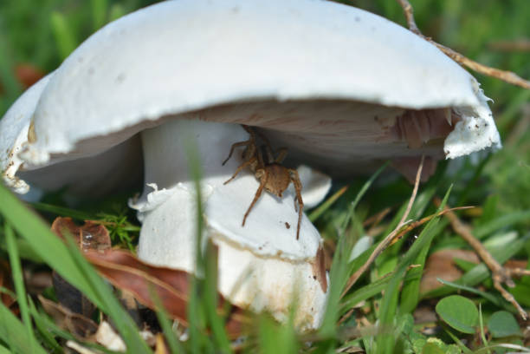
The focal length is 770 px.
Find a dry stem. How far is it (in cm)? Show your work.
Location: (387, 238)
Opposite edges: (340, 297), (423, 154)
Size in the image = √((423 − 340)² + (297 − 154)²) = 165 px
Real size ≈ 3.7 cm
Distance = focal length × real size ÷ size in the image = 770 × 3.7 ÷ 165 = 17.3 cm
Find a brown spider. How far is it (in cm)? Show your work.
Location: (268, 172)
Opposite edges: (242, 125), (299, 236)
Size in the image = √((299 − 242)² + (236 − 125)²) = 125 px
Real size ≈ 2.8 cm
Distance = focal length × real size ÷ size in the image = 770 × 2.8 ÷ 125 = 17.2 cm
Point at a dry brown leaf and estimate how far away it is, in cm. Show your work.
Location: (132, 275)
Opposite edges: (54, 231), (241, 324)
Size in the image = √((241 − 54)² + (324 − 231)²) = 209 px
Real size ≈ 4.1 cm
Distance = focal length × real size ÷ size in the image = 770 × 4.1 ÷ 209 = 15.1 cm
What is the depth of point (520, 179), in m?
0.231
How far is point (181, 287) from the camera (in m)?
0.151
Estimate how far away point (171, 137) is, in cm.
17.1
